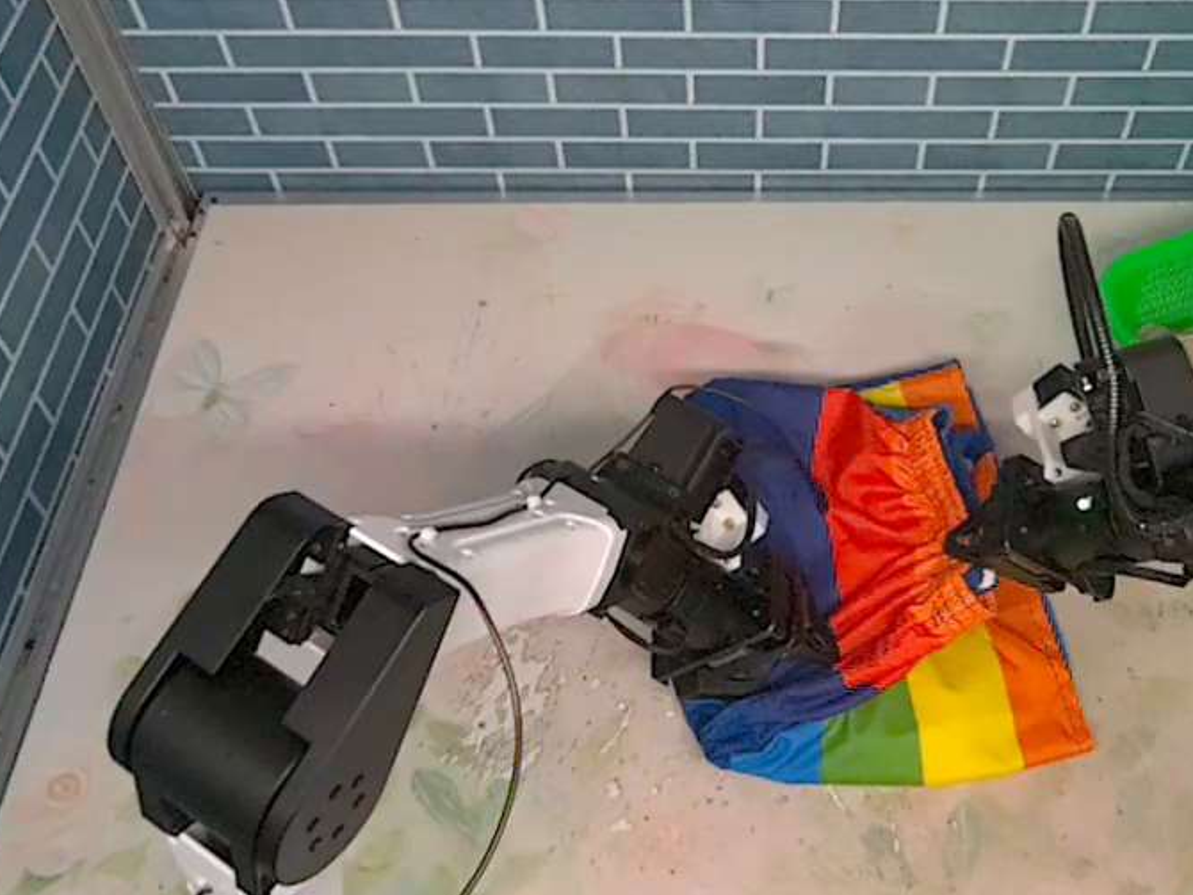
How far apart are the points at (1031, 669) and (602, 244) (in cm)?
55.1
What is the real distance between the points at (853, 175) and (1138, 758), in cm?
59.8
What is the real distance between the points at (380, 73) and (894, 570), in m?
0.64
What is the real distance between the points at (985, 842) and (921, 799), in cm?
4.9
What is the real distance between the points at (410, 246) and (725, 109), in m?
0.32
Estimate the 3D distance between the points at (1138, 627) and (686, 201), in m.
0.58
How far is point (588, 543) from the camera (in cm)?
68.3
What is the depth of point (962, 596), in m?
0.86
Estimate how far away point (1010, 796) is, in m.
0.89
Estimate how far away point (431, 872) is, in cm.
85.2
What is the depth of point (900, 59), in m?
1.16
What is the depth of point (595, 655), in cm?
94.6
